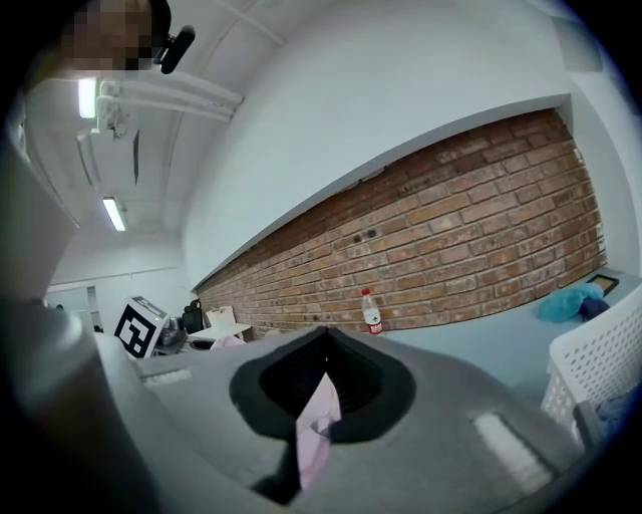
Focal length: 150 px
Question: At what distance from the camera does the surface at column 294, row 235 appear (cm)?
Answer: The camera is 88.2 centimetres from the surface at column 294, row 235.

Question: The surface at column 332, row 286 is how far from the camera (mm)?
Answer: I'd say 765 millimetres.

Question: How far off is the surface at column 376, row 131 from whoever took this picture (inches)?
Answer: Looks like 17.0 inches.

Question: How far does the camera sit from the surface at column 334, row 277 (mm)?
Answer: Roughly 753 millimetres.

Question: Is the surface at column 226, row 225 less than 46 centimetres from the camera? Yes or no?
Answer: no

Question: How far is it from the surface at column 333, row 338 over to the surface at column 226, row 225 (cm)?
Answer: Best guess: 137.5 centimetres.

